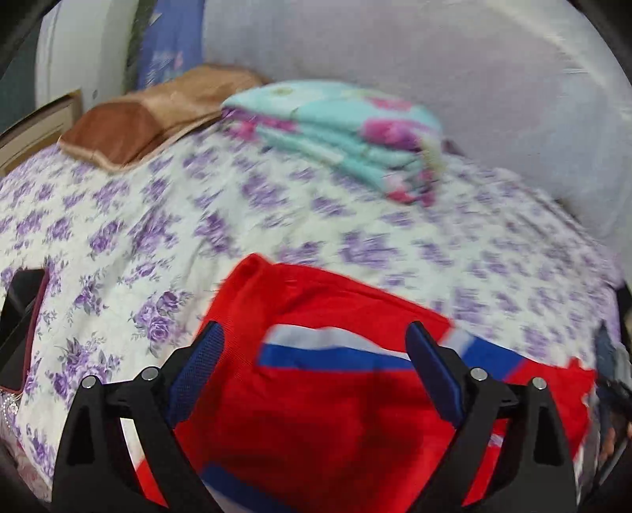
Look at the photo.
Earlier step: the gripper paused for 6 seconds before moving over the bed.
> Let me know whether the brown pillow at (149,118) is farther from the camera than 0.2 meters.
Yes.
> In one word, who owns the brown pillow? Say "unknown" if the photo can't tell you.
Unknown
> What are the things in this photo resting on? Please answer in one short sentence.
They are resting on a bed covered with a white sheet with purple flowers.
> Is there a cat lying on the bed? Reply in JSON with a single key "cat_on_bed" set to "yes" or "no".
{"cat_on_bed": "no"}
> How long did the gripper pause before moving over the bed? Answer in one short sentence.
The gripper paused for 6 seconds.
